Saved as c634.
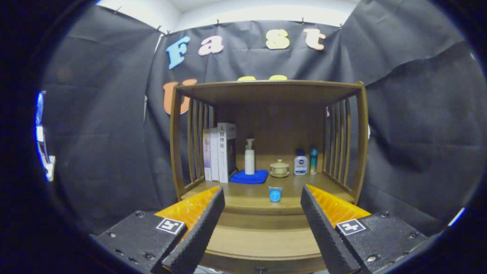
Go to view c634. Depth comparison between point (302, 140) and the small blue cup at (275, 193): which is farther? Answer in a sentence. Of point (302, 140) and the small blue cup at (275, 193), the more remote from the camera is point (302, 140).
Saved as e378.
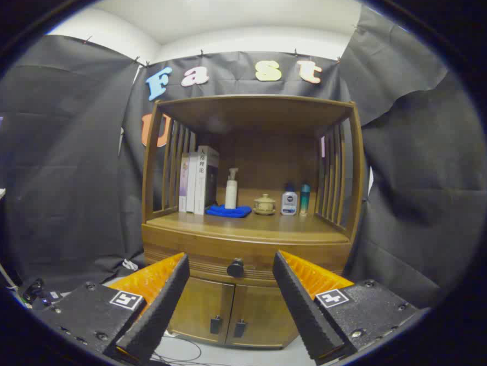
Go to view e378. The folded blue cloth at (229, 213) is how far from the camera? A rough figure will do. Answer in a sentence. The depth of the folded blue cloth at (229, 213) is 0.58 m.
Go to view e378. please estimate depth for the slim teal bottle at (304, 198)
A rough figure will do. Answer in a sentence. Seen from the camera, the slim teal bottle at (304, 198) lies at a depth of 0.67 m.
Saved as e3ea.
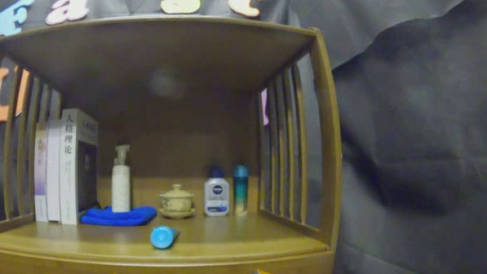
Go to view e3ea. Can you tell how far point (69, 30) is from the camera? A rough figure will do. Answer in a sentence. From where the picture was taken, point (69, 30) is about 0.31 m away.
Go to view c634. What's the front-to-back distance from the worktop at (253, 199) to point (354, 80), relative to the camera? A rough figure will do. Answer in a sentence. Point (354, 80) is farther from the camera than the worktop at (253, 199) by 0.43 m.
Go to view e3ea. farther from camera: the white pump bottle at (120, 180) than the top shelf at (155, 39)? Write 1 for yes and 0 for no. 1
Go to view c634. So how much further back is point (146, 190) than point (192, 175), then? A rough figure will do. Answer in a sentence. Relative to the camera, point (146, 190) is deeper than point (192, 175) by 0.42 m.
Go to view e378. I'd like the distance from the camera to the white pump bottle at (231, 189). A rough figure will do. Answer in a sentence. The white pump bottle at (231, 189) sits 0.68 m from the camera.
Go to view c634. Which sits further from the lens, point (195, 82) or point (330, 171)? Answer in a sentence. Of point (330, 171) and point (195, 82), the more remote from the camera is point (195, 82).
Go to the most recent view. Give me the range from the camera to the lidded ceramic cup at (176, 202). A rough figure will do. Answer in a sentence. The z-distance from the camera to the lidded ceramic cup at (176, 202) is 0.54 m.
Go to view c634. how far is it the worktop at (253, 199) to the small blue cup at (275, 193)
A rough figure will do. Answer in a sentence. Going straight from the worktop at (253, 199) to the small blue cup at (275, 193) covers 0.07 m.
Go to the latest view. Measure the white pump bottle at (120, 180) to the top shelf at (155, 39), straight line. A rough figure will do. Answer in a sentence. The real-world distance between the white pump bottle at (120, 180) and the top shelf at (155, 39) is approximately 0.36 m.
